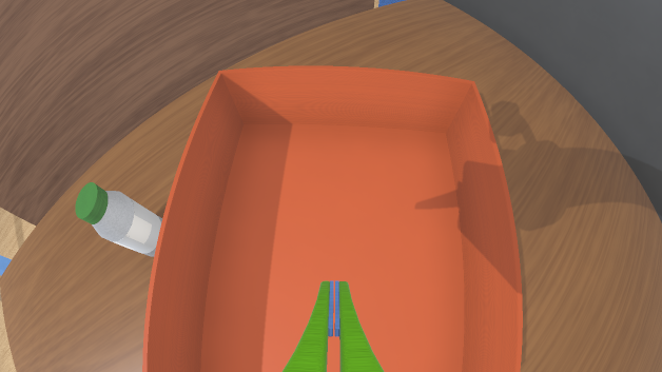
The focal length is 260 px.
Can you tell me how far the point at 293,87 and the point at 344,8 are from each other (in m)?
0.536

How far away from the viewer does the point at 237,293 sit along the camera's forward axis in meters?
0.198

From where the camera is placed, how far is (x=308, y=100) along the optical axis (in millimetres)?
237

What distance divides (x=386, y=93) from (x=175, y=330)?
26.2cm

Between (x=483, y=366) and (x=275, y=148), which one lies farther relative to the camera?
(x=275, y=148)

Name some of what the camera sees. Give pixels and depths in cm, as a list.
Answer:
- bottle (119,218): 15.4 cm
- bin (339,211): 22.8 cm

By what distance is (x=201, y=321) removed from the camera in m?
0.183

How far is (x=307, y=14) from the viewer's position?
0.537 m

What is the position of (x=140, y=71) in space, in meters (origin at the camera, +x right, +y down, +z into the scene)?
(-0.380, -0.228, 0.381)

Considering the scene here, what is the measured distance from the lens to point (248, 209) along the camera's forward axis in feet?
0.757

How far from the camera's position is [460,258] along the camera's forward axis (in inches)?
8.10

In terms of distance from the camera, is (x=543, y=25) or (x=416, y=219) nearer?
(x=416, y=219)

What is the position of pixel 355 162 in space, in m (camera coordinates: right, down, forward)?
(0.024, -0.023, 0.249)

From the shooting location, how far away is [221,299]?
19.5cm

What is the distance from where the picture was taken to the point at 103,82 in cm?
33.4

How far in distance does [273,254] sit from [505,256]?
181 millimetres

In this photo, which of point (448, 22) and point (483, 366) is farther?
point (448, 22)

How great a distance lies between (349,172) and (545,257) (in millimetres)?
234
